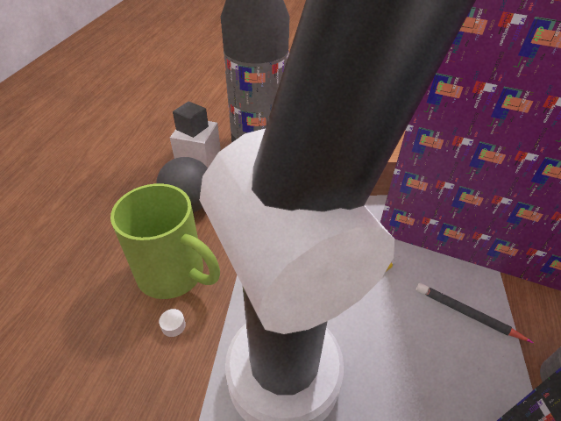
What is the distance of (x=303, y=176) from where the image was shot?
0.553ft

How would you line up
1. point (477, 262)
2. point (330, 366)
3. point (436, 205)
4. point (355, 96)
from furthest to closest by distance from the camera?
point (477, 262) > point (436, 205) > point (330, 366) > point (355, 96)

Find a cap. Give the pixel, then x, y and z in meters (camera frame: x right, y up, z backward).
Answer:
[172, 323], at (-0.101, -0.105, -0.384)

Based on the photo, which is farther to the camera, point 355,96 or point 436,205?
point 436,205

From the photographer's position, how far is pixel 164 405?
344 mm

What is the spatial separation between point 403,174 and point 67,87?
0.597 m

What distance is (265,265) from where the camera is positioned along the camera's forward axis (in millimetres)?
175

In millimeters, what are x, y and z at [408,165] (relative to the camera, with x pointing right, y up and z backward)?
(124, 44, -399)

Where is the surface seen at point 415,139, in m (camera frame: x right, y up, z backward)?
(0.125, 0.065, -0.378)

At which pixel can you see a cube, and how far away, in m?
(190, 118), 0.505 m

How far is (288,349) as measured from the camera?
26.1 centimetres

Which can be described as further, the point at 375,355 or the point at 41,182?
the point at 41,182

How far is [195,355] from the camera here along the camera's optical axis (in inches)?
14.76

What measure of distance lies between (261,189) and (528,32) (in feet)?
0.779

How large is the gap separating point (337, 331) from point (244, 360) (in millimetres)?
102

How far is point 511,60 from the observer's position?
303 millimetres

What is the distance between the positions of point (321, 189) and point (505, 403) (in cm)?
30.3

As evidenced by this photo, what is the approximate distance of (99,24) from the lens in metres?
0.889

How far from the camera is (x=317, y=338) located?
0.267 m
